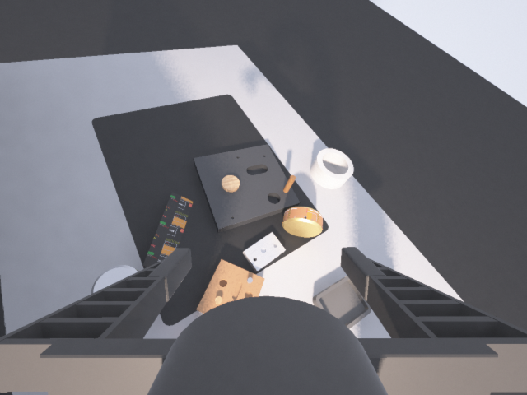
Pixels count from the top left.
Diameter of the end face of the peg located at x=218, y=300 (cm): 1
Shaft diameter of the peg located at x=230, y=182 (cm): 4
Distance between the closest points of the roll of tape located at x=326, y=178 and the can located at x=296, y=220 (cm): 13
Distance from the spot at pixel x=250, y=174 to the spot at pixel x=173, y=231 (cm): 23
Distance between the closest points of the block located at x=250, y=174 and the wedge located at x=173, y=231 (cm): 3
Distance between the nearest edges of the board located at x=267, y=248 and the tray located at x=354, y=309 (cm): 11
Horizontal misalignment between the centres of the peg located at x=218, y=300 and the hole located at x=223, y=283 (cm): 3
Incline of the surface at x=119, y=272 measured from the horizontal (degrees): 0
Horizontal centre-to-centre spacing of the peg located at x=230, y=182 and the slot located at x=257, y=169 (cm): 8
